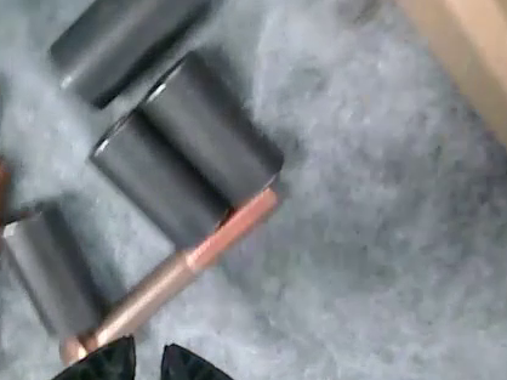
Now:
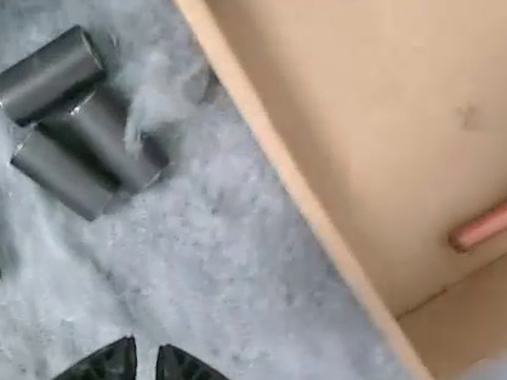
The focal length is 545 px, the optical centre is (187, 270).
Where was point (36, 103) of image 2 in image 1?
[116, 70]
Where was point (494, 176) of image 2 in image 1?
out of view
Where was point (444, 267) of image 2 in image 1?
out of view
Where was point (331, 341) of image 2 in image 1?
out of view
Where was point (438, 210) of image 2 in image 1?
out of view
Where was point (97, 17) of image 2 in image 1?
out of view
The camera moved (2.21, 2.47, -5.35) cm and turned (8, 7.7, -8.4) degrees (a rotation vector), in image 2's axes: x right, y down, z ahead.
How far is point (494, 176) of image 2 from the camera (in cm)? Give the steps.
In image 1: out of view, so can't triangulate
Depth by eye: about 21.1 cm
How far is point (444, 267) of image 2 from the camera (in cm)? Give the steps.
In image 1: out of view, so can't triangulate
Depth by eye: about 22.0 cm
